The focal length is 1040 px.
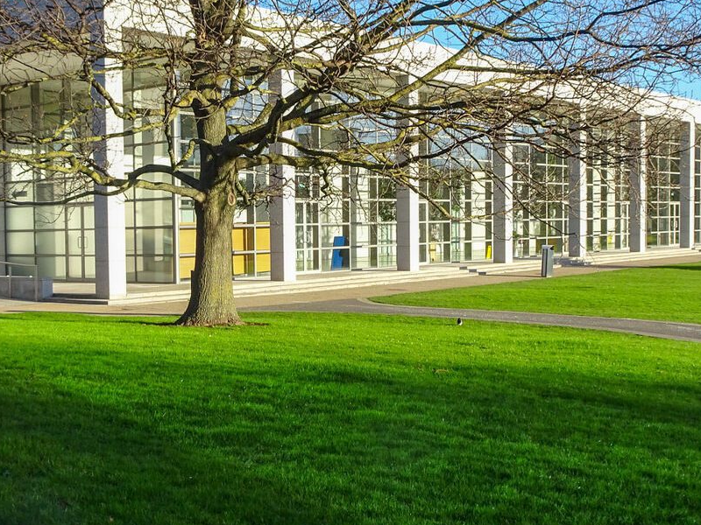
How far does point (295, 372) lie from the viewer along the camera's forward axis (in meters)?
10.0

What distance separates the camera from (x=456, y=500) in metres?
6.05

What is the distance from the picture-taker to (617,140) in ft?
37.2

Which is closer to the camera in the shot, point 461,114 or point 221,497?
point 221,497

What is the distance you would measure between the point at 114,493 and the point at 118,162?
874 inches

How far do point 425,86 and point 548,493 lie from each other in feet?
24.5

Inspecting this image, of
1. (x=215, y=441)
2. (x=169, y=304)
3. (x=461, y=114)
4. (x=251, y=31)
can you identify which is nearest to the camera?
(x=215, y=441)

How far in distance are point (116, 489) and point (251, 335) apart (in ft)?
26.7

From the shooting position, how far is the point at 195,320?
15.6 m

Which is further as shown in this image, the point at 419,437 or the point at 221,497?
the point at 419,437

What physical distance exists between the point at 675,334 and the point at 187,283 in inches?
645

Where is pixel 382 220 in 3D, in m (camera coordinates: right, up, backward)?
(1.16, 1.53, -38.01)

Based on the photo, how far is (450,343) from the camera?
1364 cm

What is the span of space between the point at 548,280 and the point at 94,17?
2248 centimetres

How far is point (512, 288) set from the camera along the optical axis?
28.8 meters

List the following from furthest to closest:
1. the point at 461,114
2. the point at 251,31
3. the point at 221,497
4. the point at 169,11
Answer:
the point at 169,11
the point at 251,31
the point at 461,114
the point at 221,497

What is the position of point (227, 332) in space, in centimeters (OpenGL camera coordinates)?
(-169, -97, -1428)

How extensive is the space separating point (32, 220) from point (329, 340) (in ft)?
70.0

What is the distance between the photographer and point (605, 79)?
34.7 feet

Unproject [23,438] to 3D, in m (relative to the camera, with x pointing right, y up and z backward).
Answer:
(-2.18, -1.18, -6.90)

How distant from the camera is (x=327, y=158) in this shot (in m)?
13.7

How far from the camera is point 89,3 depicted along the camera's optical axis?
1177 cm

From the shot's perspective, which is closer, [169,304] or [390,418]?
[390,418]
